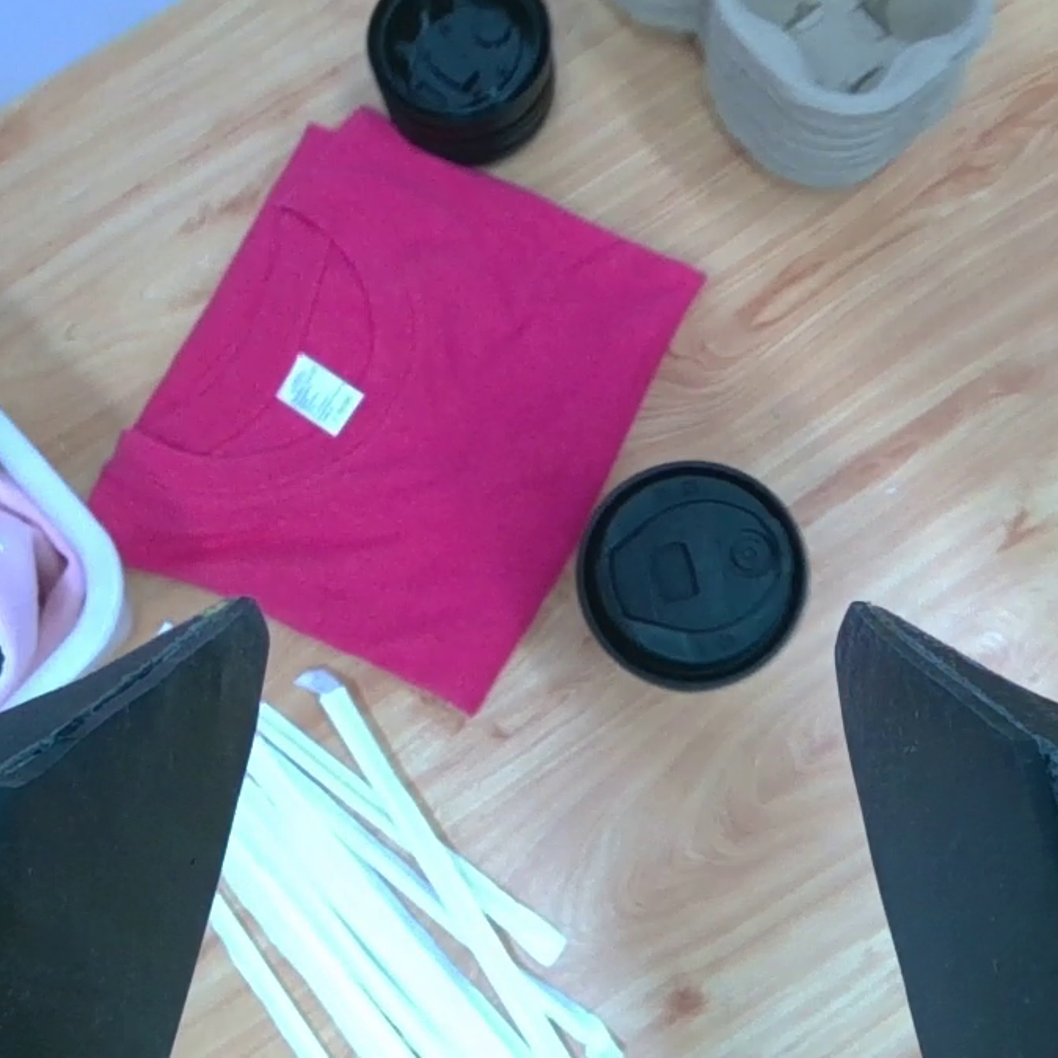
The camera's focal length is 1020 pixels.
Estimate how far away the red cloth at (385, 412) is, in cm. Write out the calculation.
True size: about 24.3 cm
Endpoints: (284, 621), (498, 181)
Size in pixels = sqrt((498 - 284)^2 + (621 - 181)^2) = 489 px
Distance from the camera = focal length * true size / size in pixels = 1020 * 24.3 / 489 = 50.7 cm
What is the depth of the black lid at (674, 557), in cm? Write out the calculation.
True size: about 8.6 cm
Endpoints: (611, 494), (771, 655)
Size in pixels = sqrt((771 - 611)^2 + (655 - 494)^2) = 227 px
Distance from the camera = focal length * true size / size in pixels = 1020 * 8.6 / 227 = 38.6 cm
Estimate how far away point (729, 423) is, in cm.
50.0
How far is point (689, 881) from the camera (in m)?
0.456
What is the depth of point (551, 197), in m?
0.534
